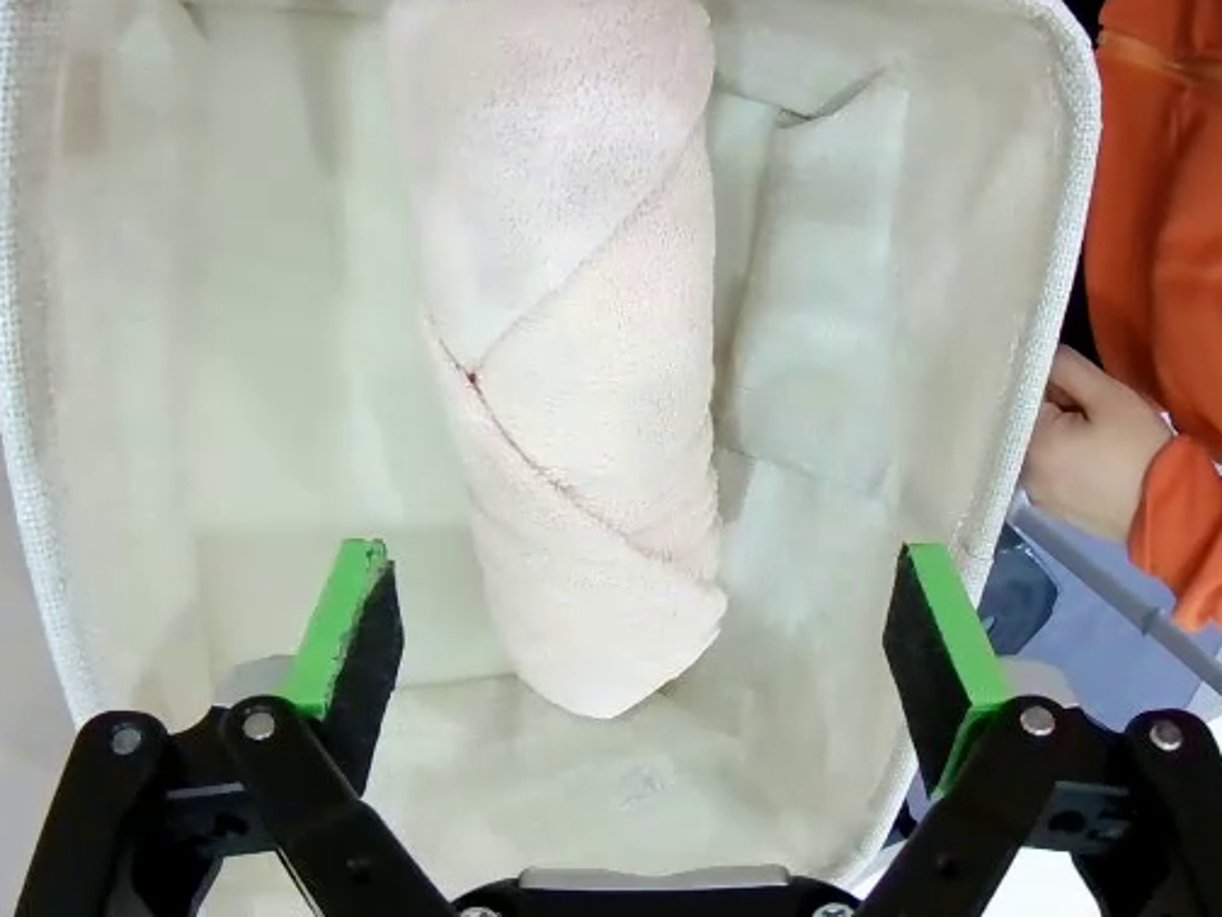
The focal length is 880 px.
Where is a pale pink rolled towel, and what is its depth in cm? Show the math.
Pixel: (563, 411)
Endpoints: (432, 355), (712, 329)
Apparent span = √((712 - 432)² + (355 - 329)²) = 281 px
Physical span ≈ 6.9 cm
Depth = focal length × physical span / apparent span = 880 × 6.9 / 281 = 21.6 cm
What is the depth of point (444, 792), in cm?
26.4
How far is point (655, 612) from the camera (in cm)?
24.2
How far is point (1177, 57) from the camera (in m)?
0.366
